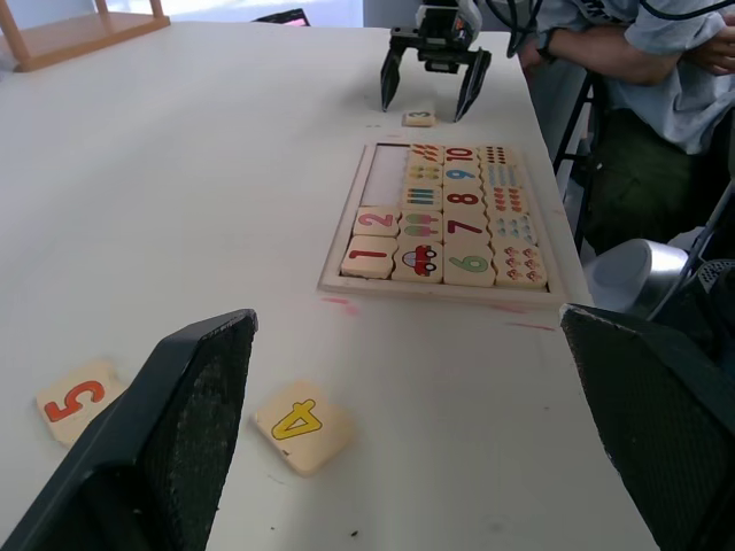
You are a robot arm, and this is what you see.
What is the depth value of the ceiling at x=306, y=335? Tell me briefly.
No ceiling in view, so I can't say.

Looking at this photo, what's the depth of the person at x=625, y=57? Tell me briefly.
The camera is 39.5 inches from the person at x=625, y=57.

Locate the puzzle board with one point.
x=443, y=288

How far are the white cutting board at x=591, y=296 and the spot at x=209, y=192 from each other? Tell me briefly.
I can't tell, because I don't see any white cutting board.

